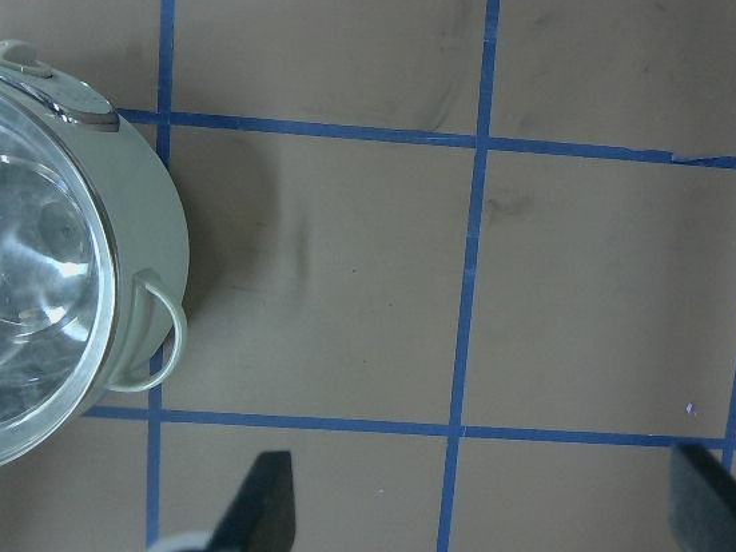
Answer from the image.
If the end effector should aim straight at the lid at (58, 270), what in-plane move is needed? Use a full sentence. The gripper is lined up with the lid at (58, 270) once it moves 28.0 centimeters left and 0.4 centimeters up.
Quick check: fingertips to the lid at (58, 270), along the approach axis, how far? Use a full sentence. Measured along the approach axis, the fingertips are short of the lid at (58, 270) by 28.4 centimeters.
